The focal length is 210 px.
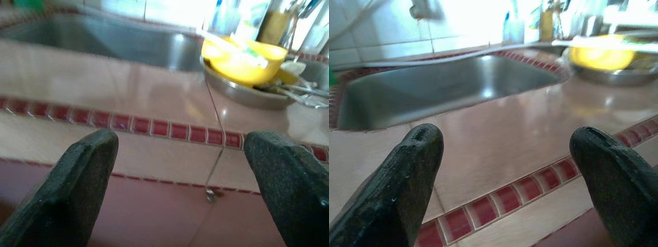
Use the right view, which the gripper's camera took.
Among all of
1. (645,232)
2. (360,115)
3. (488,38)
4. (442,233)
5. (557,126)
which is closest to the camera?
(645,232)

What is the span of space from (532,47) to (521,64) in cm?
15.4

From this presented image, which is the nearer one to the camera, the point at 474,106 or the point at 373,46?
the point at 474,106

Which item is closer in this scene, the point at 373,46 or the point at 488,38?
the point at 373,46

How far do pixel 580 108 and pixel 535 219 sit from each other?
0.164 metres

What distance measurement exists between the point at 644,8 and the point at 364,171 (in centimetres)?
93.5

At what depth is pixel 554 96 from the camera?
304mm

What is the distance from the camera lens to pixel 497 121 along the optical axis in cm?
24.7

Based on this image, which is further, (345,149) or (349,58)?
(349,58)

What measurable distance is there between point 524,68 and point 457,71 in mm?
192

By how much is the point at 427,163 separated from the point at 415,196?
0.014m

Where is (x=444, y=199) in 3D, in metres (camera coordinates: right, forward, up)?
(-0.036, 0.152, -0.056)

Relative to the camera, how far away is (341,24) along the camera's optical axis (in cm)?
49.2

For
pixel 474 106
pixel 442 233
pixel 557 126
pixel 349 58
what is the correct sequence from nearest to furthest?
pixel 442 233
pixel 557 126
pixel 474 106
pixel 349 58

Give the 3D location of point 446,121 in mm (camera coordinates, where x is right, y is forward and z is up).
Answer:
(-58, 251, 3)

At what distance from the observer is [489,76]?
2.045 ft

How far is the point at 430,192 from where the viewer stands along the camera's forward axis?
0.299 ft

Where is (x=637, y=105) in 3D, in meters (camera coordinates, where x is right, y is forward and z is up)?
(0.190, 0.272, 0.025)

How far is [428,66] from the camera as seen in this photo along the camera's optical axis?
1.788 ft

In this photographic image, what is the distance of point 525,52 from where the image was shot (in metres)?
0.577

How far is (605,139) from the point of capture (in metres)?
0.080

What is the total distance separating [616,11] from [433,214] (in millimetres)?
916

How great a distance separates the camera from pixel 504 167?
179 mm
